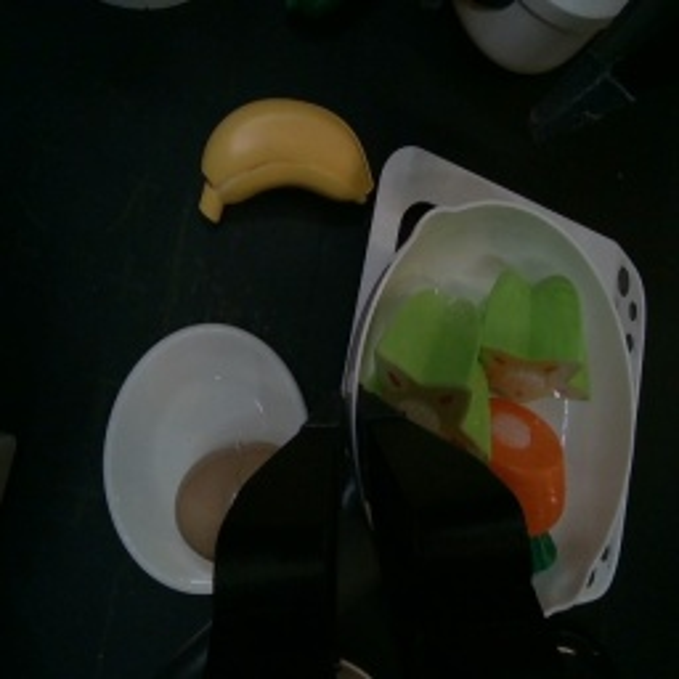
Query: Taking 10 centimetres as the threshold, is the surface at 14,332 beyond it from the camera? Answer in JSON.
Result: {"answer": true}
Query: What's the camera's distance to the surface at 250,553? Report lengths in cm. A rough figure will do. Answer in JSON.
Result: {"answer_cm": 7}
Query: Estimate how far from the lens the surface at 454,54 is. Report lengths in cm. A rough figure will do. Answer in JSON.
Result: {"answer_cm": 27}
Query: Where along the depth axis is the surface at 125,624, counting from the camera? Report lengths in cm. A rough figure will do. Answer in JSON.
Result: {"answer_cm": 22}
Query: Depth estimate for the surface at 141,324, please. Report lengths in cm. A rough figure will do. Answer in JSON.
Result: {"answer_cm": 22}
